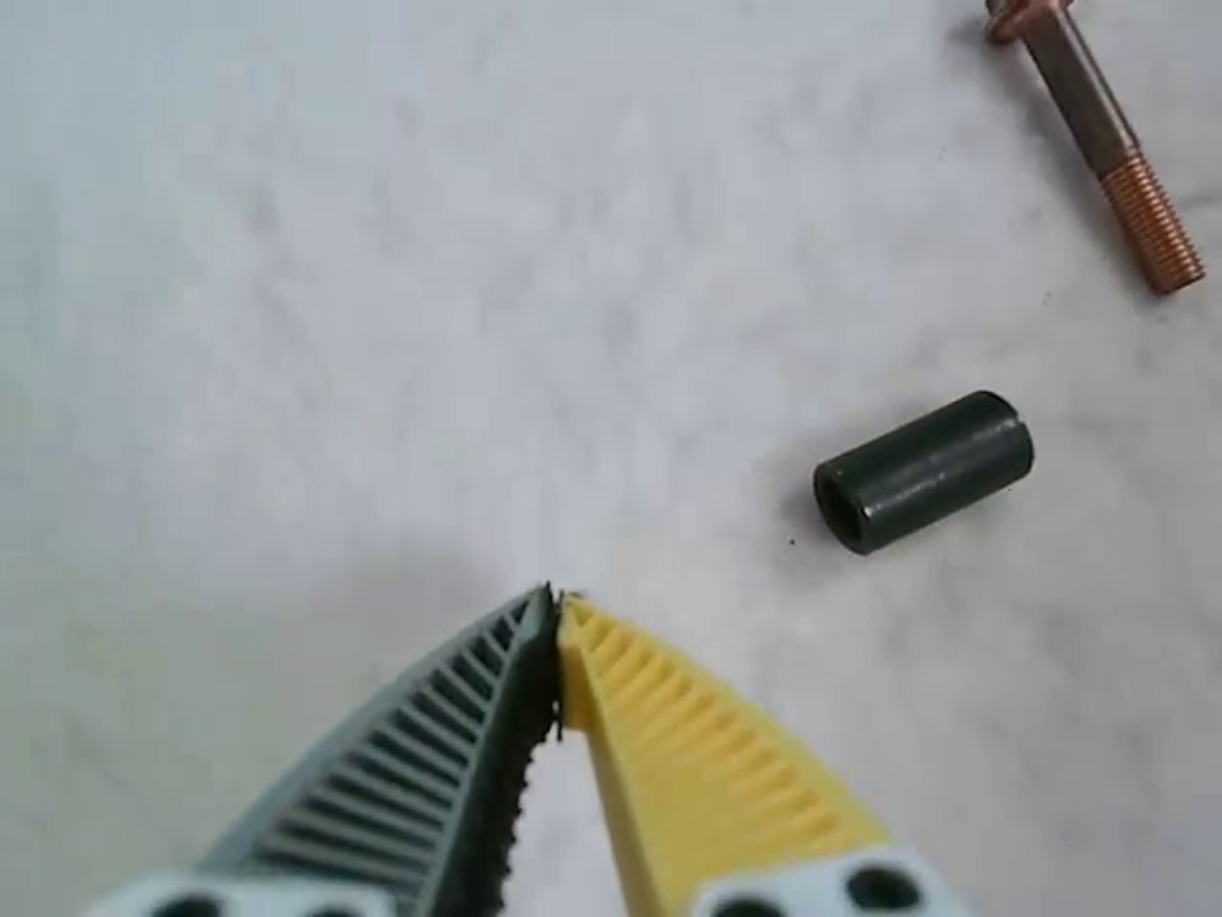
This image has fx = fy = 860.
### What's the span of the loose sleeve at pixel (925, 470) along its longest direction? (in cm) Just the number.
3.9

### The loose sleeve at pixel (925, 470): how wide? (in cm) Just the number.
1.8

